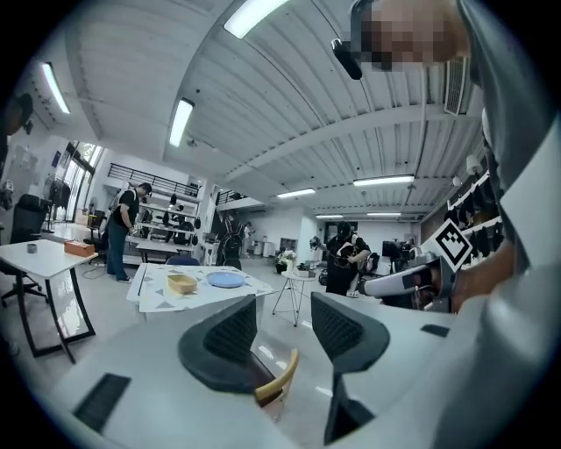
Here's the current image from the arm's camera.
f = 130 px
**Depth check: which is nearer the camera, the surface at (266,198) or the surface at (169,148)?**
The surface at (169,148).

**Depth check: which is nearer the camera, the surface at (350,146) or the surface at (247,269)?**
The surface at (350,146).

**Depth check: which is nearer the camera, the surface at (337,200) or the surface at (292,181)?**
The surface at (292,181).

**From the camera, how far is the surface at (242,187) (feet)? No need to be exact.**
Around 15 feet.

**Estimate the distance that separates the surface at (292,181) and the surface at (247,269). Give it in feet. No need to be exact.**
Around 10 feet.

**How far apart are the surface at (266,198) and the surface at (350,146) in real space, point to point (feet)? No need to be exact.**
Around 12 feet.

